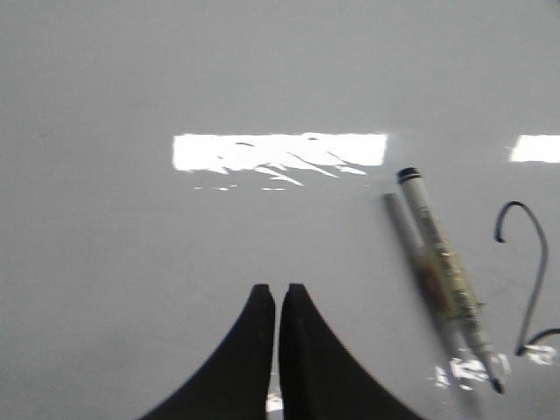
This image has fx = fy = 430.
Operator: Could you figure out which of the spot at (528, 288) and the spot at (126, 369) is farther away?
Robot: spot at (528, 288)
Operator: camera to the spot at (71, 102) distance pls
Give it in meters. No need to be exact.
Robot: 0.26
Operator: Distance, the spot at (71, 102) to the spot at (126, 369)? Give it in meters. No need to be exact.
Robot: 0.16
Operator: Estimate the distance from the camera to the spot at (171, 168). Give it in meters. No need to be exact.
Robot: 0.26
